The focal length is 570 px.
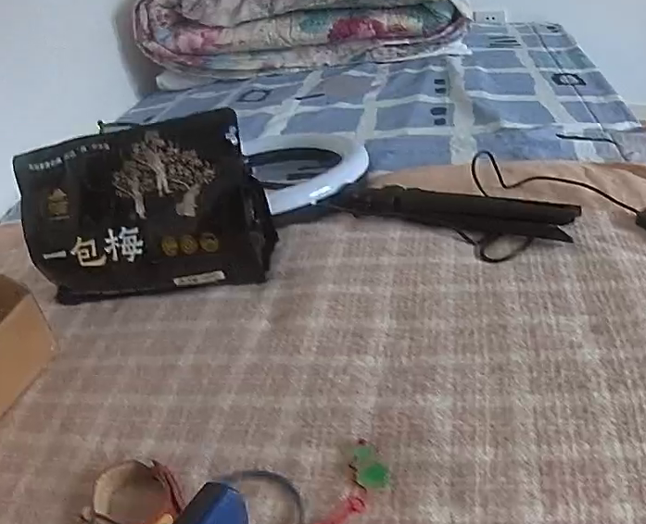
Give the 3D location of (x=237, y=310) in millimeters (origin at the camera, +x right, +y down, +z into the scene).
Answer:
(-71, 38, 465)

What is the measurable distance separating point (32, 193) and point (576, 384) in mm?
490

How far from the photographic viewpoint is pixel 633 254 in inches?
16.96

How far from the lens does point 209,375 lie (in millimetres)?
404

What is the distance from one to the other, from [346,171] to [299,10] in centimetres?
70.6

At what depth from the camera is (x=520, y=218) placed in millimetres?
475

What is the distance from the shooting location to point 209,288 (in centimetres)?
50.2

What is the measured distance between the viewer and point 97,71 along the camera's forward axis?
1126 mm

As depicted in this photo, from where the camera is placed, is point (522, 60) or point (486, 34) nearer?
point (522, 60)

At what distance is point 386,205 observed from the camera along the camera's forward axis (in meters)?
0.540

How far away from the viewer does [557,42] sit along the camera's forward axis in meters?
1.208

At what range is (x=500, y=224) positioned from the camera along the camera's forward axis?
1.589 feet

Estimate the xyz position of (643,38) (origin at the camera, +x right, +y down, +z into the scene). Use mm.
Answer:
(890, -694, 1397)

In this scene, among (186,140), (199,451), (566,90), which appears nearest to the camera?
(199,451)

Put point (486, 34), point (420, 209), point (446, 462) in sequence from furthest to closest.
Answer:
point (486, 34) > point (420, 209) > point (446, 462)

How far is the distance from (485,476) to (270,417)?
0.467 ft

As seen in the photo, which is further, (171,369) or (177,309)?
(177,309)

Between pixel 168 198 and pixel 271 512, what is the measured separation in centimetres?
28.2

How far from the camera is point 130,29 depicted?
1230mm

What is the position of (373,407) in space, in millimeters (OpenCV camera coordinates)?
(30, 90, 345)

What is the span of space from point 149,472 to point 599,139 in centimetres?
65.0

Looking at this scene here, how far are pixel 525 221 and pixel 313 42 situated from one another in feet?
2.737

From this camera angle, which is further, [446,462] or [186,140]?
[186,140]
